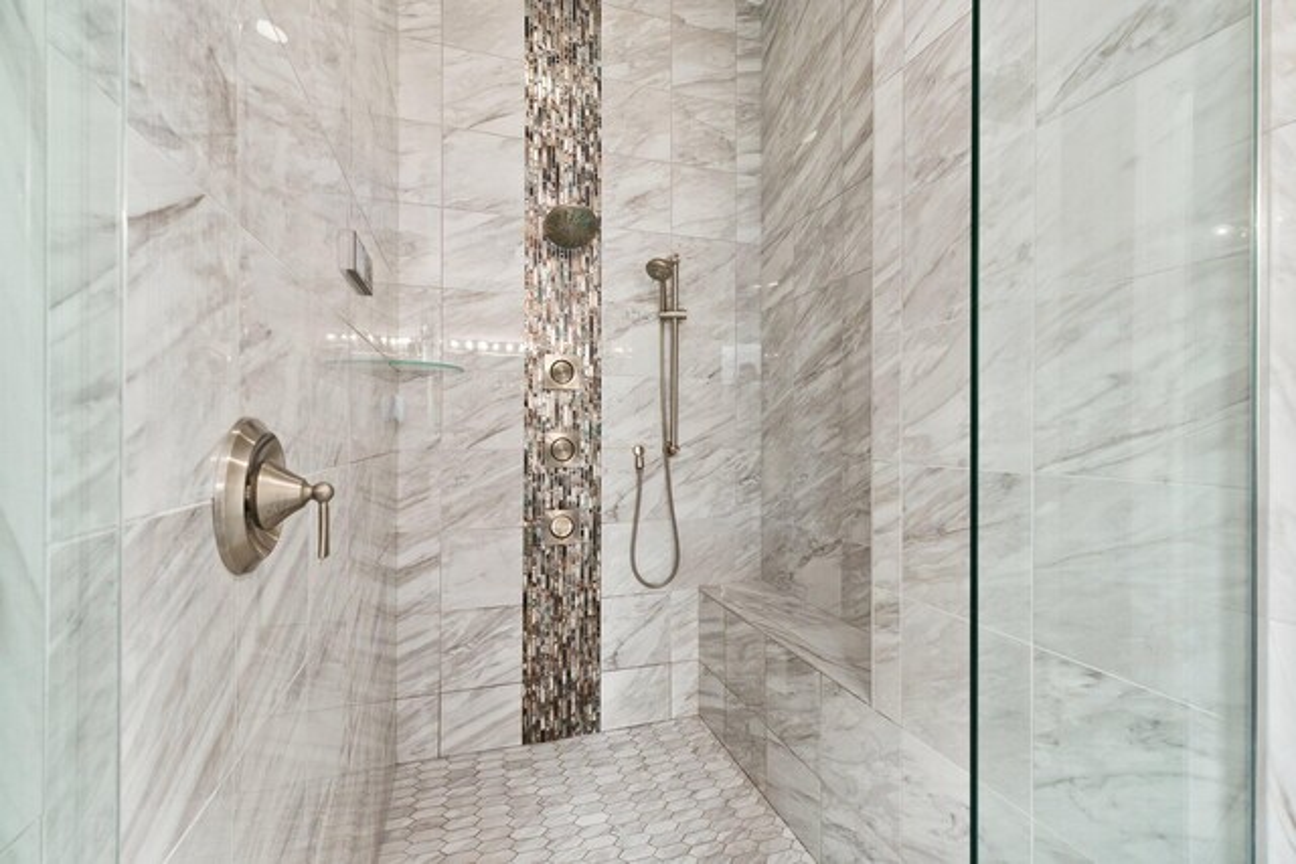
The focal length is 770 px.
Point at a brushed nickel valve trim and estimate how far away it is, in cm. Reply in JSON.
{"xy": [260, 498], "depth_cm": 92.3}
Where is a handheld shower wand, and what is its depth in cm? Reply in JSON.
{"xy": [671, 409], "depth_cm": 268.3}
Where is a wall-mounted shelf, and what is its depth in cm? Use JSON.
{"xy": [406, 365], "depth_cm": 210.3}
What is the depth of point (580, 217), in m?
2.512
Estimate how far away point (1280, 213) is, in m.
0.911
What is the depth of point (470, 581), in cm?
250.3
